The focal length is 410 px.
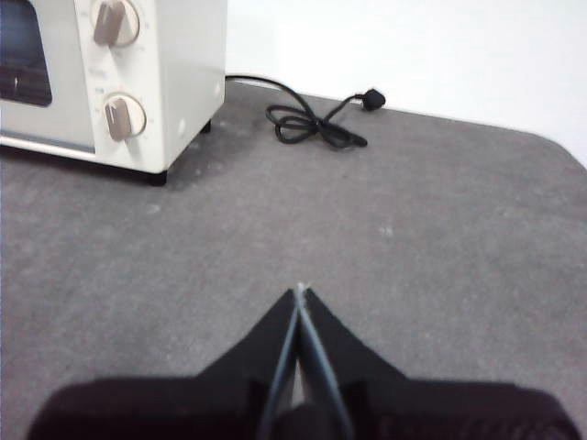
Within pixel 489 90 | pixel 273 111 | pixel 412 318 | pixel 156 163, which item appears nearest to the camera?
pixel 412 318

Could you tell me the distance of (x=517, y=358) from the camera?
307 mm

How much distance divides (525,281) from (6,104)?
49.7cm

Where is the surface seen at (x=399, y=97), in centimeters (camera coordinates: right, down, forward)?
(17.3, -21.2, 72.6)

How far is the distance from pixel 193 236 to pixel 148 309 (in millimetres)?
89

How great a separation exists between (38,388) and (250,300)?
5.51 inches

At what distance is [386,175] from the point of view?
0.525 meters

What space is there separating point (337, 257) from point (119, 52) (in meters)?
0.245

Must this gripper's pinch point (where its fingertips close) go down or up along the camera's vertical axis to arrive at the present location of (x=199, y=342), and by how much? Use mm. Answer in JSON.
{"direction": "down", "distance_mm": 56}

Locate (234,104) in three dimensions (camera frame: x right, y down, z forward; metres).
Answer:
(-0.104, -0.179, 0.646)

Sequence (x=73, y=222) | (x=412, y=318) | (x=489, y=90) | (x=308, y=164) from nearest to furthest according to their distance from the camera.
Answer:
(x=412, y=318) → (x=73, y=222) → (x=308, y=164) → (x=489, y=90)

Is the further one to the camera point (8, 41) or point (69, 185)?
point (69, 185)

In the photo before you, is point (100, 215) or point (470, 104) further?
point (470, 104)

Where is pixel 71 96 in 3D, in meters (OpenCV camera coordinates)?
(-0.196, -0.105, 0.357)

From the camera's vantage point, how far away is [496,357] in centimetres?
30.5

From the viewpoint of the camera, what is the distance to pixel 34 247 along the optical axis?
32.3 centimetres

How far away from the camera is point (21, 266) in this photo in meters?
0.306

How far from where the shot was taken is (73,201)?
0.380 meters

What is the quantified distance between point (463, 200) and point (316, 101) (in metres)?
0.327

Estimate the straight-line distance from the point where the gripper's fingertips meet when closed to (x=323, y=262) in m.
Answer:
0.230

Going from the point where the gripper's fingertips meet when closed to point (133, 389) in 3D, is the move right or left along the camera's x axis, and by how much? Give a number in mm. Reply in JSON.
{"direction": "left", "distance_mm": 22}

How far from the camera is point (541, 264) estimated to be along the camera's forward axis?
1.351 ft

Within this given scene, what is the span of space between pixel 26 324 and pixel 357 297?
0.232m

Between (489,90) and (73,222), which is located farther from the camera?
(489,90)

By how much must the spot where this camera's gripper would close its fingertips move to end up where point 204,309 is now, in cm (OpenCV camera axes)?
(-6.9, 4.0, 16.6)

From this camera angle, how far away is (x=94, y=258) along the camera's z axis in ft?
1.065

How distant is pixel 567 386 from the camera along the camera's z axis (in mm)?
292
